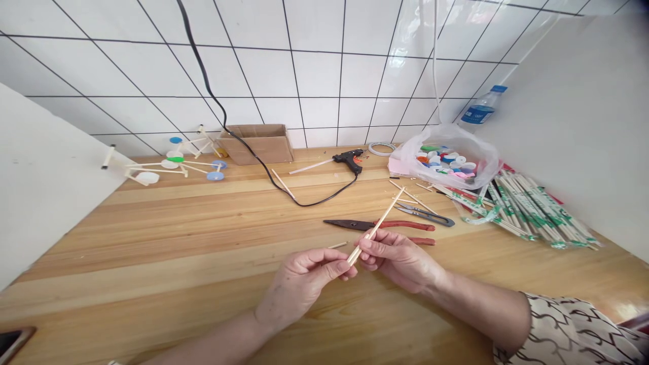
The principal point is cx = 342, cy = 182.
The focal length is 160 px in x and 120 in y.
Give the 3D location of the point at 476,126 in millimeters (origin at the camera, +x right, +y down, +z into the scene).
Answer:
(402, -225, 476)

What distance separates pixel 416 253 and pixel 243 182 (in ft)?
1.299

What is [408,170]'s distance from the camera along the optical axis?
38.8 centimetres

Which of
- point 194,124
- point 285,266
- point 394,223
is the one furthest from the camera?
point 194,124

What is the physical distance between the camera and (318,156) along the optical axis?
0.479 m

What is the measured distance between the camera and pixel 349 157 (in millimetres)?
441

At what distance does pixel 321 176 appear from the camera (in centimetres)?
40.7

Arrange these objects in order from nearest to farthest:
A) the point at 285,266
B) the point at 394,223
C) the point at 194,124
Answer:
the point at 285,266 < the point at 394,223 < the point at 194,124

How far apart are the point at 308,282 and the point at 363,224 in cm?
15.5

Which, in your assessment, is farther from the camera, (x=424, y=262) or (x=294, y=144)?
(x=294, y=144)

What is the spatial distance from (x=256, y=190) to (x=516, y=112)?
722mm

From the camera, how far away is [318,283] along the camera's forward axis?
0.173 m

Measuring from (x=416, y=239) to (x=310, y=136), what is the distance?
0.435 meters

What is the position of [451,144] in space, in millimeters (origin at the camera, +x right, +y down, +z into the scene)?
(356, -163, 518)

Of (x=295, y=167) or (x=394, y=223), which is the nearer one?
(x=394, y=223)

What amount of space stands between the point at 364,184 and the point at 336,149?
204 mm

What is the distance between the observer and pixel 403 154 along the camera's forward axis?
15.40 inches

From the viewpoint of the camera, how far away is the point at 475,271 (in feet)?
0.845

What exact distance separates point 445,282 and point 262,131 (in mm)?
520

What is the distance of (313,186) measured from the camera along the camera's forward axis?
1.254 ft

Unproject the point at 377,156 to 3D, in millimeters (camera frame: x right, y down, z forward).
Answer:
(107, -106, 491)

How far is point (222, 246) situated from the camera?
0.875 feet
